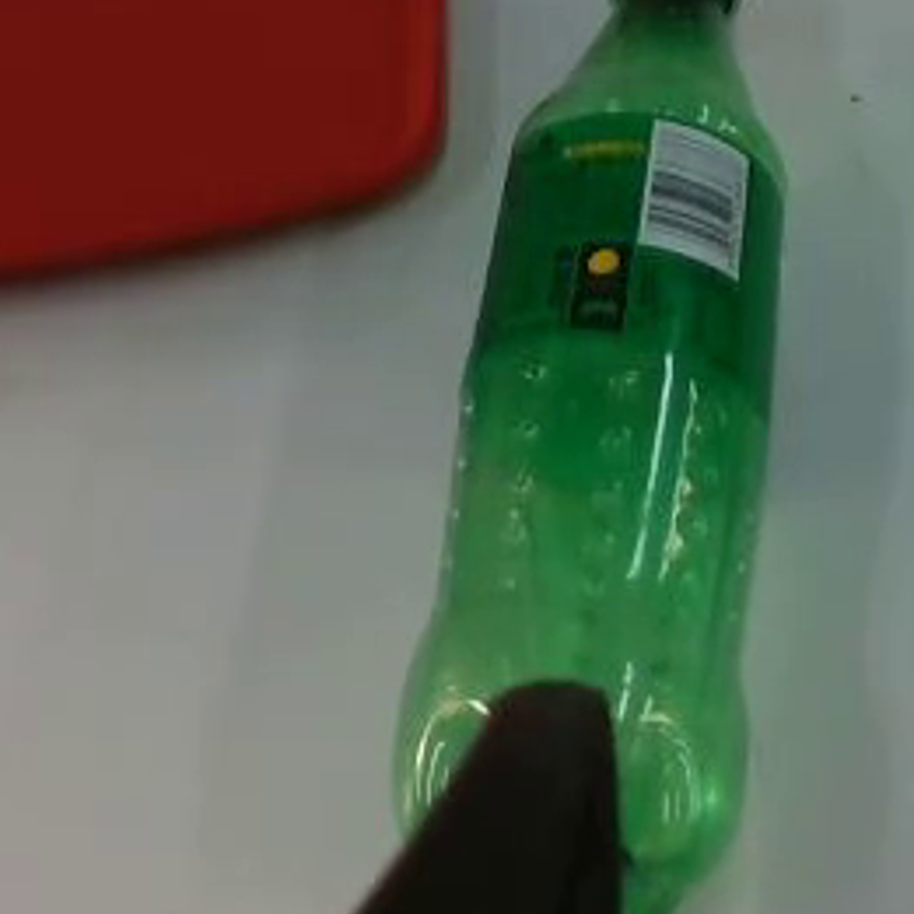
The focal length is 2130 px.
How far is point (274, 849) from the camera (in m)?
0.412
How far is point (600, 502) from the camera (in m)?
0.390
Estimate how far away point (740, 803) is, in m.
0.392
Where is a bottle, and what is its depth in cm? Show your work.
Position in the image: (621, 358)
Opposite edges: (463, 389), (764, 435)
Span in pixels = sqrt((764 - 463)^2 + (435 - 389)^2) = 304 px
Real span: about 6.0 cm
Depth = focal length * real span / span in pixels = 2130 * 6.0 / 304 = 42.0 cm
